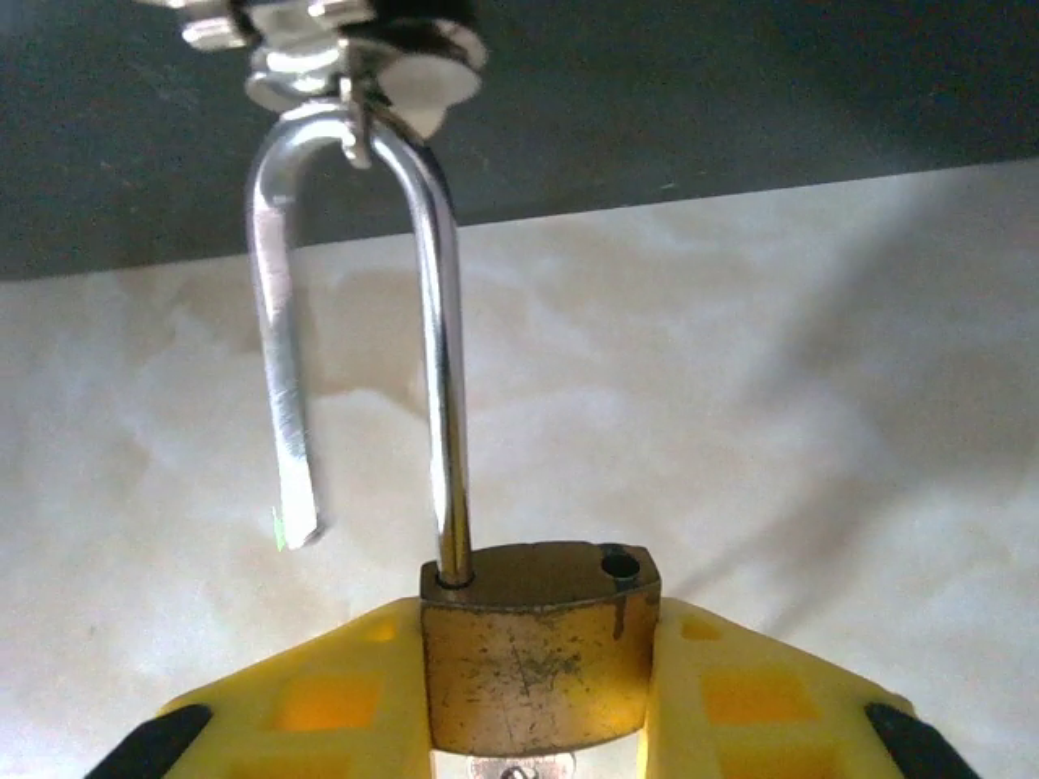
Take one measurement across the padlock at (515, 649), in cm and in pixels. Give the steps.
Real size ≈ 2.8 cm
Opposite edges: (424, 649), (651, 649)
Size in the image = 651 - 424 = 227 px
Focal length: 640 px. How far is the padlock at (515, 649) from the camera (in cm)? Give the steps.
Distance = focal length * real size / size in the image = 640 * 2.8 / 227 = 7.9 cm
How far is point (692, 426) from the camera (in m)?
0.110
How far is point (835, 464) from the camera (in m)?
0.105
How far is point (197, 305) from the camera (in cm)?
13.0
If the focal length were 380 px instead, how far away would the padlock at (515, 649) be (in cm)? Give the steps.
Distance = focal length * real size / size in the image = 380 * 2.8 / 227 = 4.7 cm
